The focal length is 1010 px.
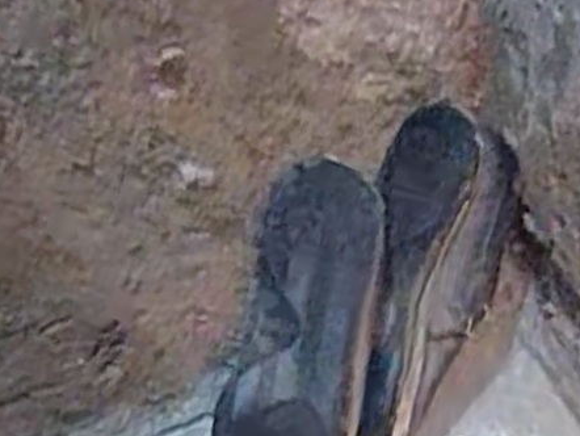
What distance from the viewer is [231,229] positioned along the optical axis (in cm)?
77.9

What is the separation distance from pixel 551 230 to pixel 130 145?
32.5 cm

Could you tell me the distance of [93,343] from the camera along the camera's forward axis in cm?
79.5

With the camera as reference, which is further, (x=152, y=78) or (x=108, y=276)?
(x=108, y=276)

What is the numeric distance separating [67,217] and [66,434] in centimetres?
22.2

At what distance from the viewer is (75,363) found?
0.801m

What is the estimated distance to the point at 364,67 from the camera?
74.0 cm

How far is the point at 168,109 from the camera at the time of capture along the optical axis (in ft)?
2.289

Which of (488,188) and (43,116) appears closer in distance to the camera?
(43,116)

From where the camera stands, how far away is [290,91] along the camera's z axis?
0.729 m

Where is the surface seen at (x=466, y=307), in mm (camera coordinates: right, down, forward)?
(135, 69, 766)

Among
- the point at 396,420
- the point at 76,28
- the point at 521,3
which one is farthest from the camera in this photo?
the point at 396,420

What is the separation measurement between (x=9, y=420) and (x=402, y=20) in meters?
0.432

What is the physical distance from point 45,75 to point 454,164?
0.280m

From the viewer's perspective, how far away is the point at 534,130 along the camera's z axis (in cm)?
74.4

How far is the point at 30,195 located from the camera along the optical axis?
69.6cm

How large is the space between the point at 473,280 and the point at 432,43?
0.179 metres

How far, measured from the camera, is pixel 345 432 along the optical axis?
0.746 meters

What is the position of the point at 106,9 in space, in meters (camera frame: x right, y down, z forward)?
(-0.112, -0.127, 0.639)

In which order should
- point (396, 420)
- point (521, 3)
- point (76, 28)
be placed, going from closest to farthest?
point (76, 28) → point (521, 3) → point (396, 420)

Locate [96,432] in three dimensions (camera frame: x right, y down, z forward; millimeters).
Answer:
(-163, 181, 861)

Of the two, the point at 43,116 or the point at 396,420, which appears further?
the point at 396,420

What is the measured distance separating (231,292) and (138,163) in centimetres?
15.7
